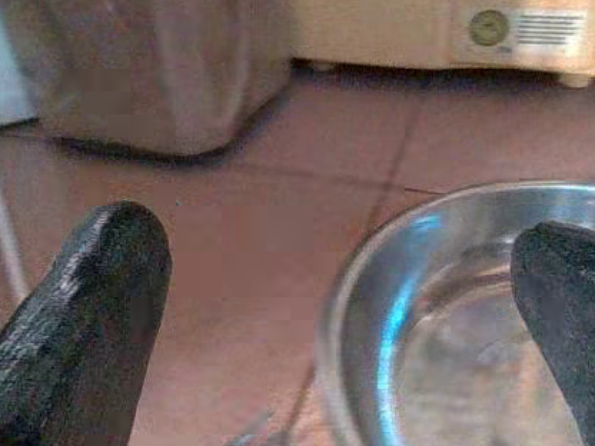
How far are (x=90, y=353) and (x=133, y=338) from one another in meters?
0.015

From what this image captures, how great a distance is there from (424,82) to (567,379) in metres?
0.282

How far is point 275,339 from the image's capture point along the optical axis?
19.2cm

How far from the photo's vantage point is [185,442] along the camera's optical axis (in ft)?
0.535

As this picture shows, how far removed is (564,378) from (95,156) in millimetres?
255

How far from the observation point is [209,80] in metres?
0.254

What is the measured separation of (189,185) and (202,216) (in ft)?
0.084

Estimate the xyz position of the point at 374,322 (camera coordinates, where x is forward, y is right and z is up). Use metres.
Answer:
(0.176, 0.024, -0.031)

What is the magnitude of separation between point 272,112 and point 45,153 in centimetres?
12.0

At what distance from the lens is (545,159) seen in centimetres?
27.4

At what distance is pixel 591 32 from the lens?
0.939 ft

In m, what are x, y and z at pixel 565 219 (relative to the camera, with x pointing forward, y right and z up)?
(0.194, 0.093, 0.001)

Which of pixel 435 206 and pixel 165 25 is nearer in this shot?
pixel 435 206

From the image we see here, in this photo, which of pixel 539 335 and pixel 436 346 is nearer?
pixel 539 335

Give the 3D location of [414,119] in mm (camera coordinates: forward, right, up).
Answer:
(309, 63, 56)

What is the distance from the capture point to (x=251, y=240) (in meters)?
0.235

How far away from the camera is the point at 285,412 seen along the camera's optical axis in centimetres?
16.9

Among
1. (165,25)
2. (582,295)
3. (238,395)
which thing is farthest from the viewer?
(165,25)

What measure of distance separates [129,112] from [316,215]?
0.322ft

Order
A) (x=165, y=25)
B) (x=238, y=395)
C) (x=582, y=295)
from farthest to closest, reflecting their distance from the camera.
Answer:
(x=165, y=25)
(x=238, y=395)
(x=582, y=295)

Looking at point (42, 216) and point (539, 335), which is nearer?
point (539, 335)

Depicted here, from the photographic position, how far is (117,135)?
0.274 meters

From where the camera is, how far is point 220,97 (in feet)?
0.864
